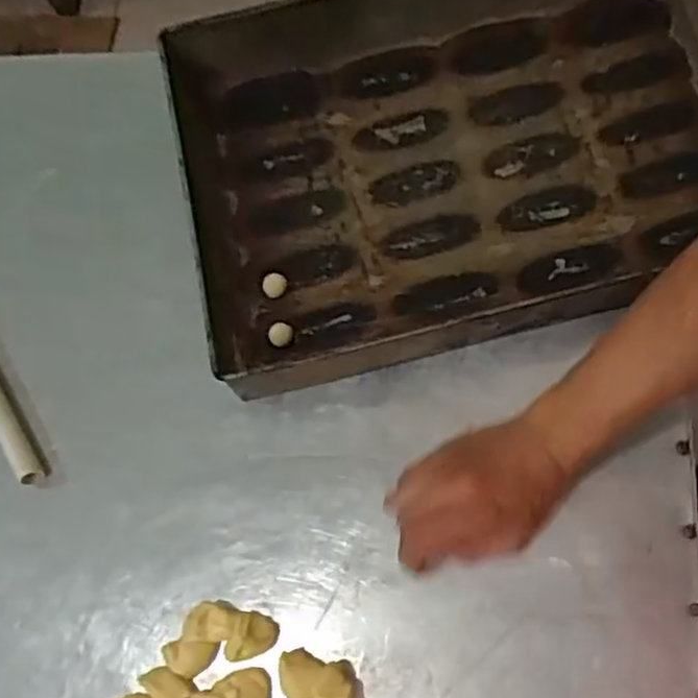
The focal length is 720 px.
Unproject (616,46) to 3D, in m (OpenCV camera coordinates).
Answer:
(0.261, -0.288, 0.712)

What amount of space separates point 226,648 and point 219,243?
0.35m

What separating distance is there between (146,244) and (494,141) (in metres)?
0.34

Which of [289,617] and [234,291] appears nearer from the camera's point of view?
[289,617]

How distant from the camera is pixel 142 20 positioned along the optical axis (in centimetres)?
212.4

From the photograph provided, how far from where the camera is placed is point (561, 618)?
0.50m

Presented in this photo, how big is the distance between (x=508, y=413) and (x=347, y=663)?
233 mm

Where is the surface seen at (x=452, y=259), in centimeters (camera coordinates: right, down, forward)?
(9.6, -7.8, 65.4)

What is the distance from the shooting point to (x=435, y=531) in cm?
48.8

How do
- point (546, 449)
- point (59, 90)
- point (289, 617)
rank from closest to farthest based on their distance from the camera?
point (546, 449) < point (289, 617) < point (59, 90)

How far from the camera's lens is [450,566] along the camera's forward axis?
52.7 cm

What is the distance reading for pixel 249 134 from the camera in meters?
0.74

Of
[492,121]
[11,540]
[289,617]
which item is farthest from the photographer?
[492,121]

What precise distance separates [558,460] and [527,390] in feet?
0.33

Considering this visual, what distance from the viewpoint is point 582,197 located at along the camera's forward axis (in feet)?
2.15

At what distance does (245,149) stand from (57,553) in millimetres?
399

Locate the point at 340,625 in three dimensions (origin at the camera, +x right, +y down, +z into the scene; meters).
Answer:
(-0.006, 0.211, 0.531)

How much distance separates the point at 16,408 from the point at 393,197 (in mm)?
379

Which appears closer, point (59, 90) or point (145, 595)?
point (145, 595)

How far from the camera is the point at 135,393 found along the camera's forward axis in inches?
25.14

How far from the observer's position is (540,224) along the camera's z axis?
65.2cm

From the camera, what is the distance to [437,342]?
0.61m

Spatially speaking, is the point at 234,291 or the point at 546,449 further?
the point at 234,291
